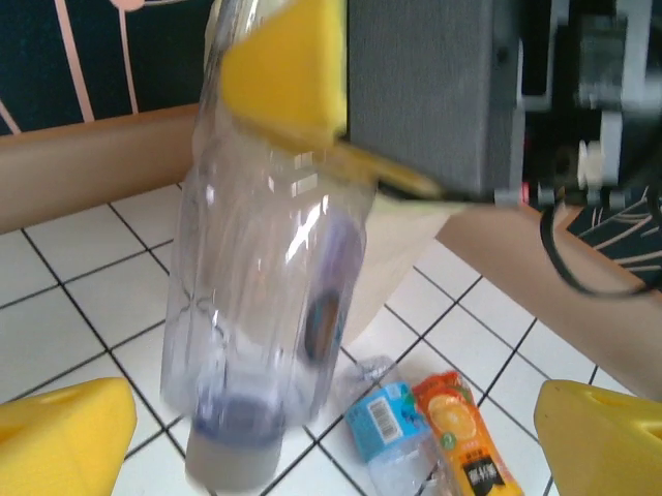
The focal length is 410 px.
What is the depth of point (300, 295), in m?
0.120
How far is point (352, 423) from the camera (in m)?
0.381
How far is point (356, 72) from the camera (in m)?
0.087
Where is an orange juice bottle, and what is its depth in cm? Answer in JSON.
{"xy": [445, 398], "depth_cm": 40.5}
